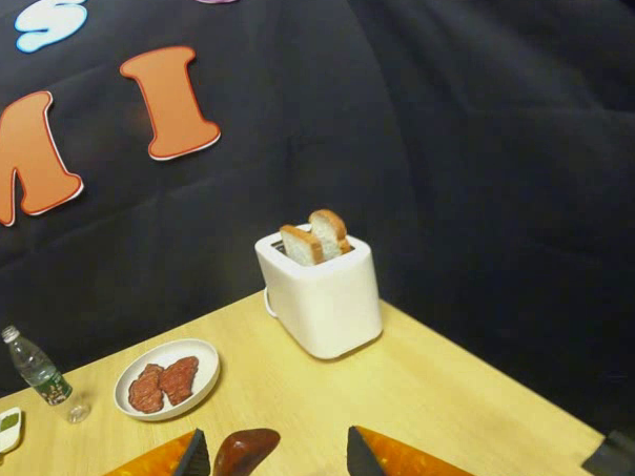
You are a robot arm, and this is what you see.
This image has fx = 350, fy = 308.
> is the white toaster at 324,306 further away than 270 mm from cam
Return a boolean.
True
> Please give distance of the white toaster at 324,306 from the wooden table at 433,394. Report lengths in millimetres.
About 189 mm.
> Estimate the distance from the camera to the wooden table at 433,394. Report lengths in millimetres.
About 347 mm.
> Would you say the spot at 265,180 is behind the spot at 353,380, depth-wise, from the camera's view? Return a boolean.
True
> Which one is closer to the lens, the spot at 319,230 or the spot at 494,313, in this image?
The spot at 319,230.
> Distance of the spot at 3,142 from the lens, in millimetres?
About 465 mm.
> Say which is nearer to the lens: the spot at 25,238 or the spot at 431,340.
The spot at 431,340.
